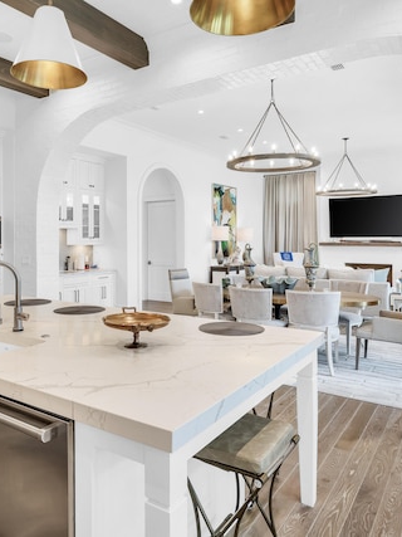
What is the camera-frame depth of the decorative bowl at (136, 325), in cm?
179.9
